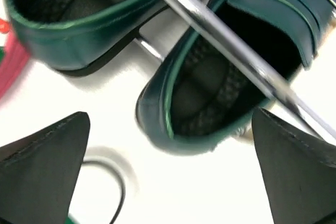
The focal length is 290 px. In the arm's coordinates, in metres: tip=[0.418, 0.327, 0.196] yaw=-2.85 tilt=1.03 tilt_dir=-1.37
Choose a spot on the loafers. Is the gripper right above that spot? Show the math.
Loafers: at (272, 5)
Where the gripper would land: (165, 117)
Gap right in the picture ≈ 0.078 m
Gap up in the picture ≈ 0.078 m
Picture right, in the arm's axes = (cos(yaw), sin(yaw)) = (cos(-2.85), sin(-2.85)) = (-0.958, -0.287)
Picture up, in the arm's axes = (-sin(yaw), cos(yaw)) = (0.287, -0.958)
Move = gap right × picture right + gap up × picture up = 0.078 × (-0.958, -0.287) + 0.078 × (0.287, -0.958) = (-0.052, -0.097) m
Goal = tip + move = (0.418, 0.327) + (-0.052, -0.097) = (0.366, 0.230) m
Length of the move = √((-0.052)² + (-0.097)²) = 0.110 m
Lined up (within 0.02 m)? 0.110 ≥ 0.02, so no
